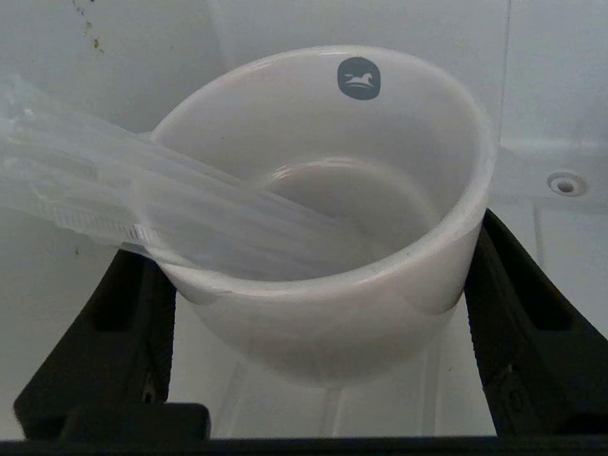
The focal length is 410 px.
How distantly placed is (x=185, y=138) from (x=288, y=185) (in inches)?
1.56

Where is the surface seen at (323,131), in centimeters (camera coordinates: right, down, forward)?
(0.6, -3.1, 13.0)

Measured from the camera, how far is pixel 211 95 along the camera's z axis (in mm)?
115

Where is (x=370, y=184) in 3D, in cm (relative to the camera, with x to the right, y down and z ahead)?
(2.1, -1.4, 13.3)

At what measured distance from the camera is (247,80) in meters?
0.12

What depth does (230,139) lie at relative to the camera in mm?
123

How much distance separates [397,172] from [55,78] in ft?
0.69

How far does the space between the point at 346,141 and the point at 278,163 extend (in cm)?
2.3

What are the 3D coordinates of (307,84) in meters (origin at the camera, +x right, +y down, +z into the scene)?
(0.001, -0.042, 0.120)

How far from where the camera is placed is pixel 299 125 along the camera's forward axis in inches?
5.06

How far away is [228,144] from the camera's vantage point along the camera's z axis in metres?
0.12

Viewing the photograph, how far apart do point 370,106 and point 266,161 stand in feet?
0.12

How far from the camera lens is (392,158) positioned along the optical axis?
0.13 m

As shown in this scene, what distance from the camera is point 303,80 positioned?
12.0 centimetres

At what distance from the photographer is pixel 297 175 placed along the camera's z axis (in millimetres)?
137

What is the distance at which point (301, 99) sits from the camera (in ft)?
0.40

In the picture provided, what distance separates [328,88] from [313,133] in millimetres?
15
